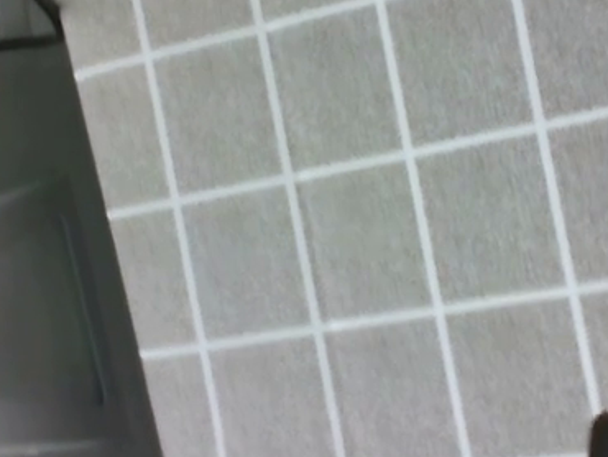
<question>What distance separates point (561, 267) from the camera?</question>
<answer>Its depth is about 11.3 inches.</answer>
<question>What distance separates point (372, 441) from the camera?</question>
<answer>Its depth is about 12.3 inches.</answer>
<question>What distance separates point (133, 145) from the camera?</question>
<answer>Its depth is about 13.1 inches.</answer>
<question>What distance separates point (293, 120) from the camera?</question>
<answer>Its depth is about 12.3 inches.</answer>
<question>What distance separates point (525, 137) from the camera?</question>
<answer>Its depth is about 11.3 inches.</answer>
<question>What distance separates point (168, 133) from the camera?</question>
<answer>Its depth is about 12.9 inches.</answer>
